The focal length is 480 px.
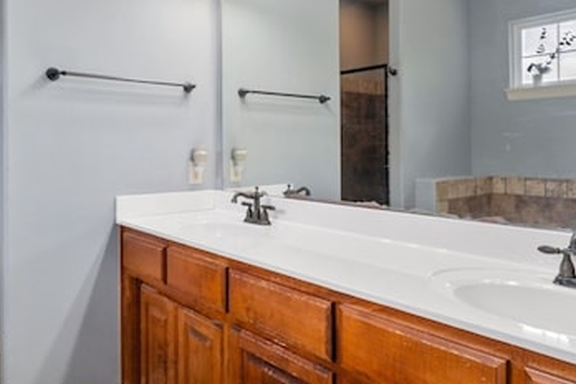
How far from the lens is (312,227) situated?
1.88 metres

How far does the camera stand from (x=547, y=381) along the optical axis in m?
0.82

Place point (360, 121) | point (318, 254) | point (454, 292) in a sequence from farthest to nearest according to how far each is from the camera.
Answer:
point (360, 121) → point (318, 254) → point (454, 292)

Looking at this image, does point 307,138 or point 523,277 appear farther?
point 307,138

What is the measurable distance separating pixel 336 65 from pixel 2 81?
4.16 feet

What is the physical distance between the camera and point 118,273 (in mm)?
2072

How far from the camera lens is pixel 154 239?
1.80 meters

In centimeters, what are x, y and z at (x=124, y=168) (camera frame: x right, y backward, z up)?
(-70, -202, 11)

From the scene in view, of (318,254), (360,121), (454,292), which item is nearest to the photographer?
(454,292)

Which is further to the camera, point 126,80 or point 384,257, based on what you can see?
point 126,80

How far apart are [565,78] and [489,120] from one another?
0.22m

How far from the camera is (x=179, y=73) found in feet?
7.03

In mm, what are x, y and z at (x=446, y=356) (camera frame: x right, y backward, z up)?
(288, -943, -298)

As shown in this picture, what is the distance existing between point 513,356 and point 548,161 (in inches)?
25.6

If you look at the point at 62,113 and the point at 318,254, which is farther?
the point at 62,113

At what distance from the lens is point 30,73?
5.68ft

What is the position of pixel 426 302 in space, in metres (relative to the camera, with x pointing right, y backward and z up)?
(0.27, -1.00, -0.21)

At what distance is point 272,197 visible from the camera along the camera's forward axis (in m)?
2.07

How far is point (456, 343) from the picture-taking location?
933 millimetres

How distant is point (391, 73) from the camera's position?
5.35 ft

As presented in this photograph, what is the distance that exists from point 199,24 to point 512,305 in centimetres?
174

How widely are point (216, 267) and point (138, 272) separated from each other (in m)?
0.58

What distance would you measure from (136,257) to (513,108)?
144 centimetres
